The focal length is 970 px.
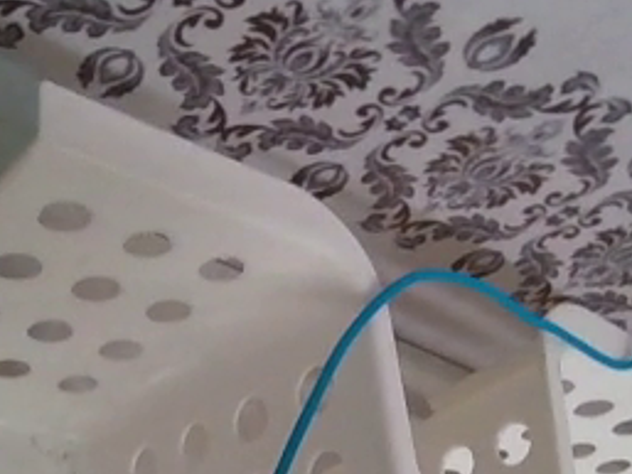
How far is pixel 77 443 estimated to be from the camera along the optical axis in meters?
0.197

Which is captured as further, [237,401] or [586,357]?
[586,357]

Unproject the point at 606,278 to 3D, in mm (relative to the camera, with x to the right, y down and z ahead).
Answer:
(82, 12, 283)

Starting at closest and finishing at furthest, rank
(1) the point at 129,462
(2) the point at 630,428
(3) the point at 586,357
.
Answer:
(1) the point at 129,462, (3) the point at 586,357, (2) the point at 630,428

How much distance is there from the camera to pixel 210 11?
0.636 ft

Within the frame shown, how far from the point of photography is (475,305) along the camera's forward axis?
21.8 cm

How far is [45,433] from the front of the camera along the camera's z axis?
194mm

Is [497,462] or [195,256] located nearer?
[195,256]

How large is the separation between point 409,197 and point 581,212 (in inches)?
1.81

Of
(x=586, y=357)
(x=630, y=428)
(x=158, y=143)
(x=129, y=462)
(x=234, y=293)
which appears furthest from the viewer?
(x=630, y=428)

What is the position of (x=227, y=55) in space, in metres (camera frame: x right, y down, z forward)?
(-0.019, -0.038, 0.203)

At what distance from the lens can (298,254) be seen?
0.518 ft

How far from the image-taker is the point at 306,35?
0.201 m

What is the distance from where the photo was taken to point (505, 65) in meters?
0.211

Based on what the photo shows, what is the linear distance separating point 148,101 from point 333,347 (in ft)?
0.267

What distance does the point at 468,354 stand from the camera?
0.699ft

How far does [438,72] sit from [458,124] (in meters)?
0.018

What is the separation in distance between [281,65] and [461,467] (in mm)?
92

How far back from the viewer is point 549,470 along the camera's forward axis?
182mm

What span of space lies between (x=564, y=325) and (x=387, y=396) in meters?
0.066

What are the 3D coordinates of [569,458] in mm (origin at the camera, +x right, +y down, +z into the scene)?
(47, 42, 183)

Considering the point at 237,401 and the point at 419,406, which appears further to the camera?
the point at 419,406

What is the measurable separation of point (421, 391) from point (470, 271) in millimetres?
67
